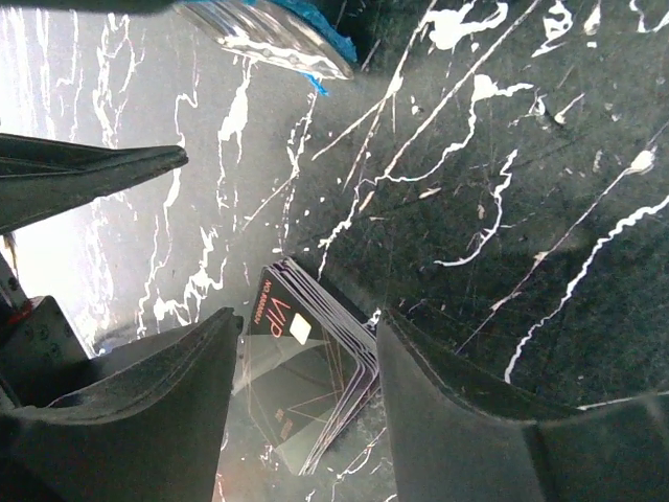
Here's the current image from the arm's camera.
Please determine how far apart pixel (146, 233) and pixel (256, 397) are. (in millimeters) 134 mm
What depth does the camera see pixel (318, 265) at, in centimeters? Close to 17.6 cm.
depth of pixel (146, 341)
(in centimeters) That's 20.9 cm.
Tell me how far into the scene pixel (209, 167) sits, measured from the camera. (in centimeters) I'd say 21.1 cm.
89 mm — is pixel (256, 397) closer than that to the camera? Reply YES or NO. NO
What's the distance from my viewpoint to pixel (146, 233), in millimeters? 280 mm or so.
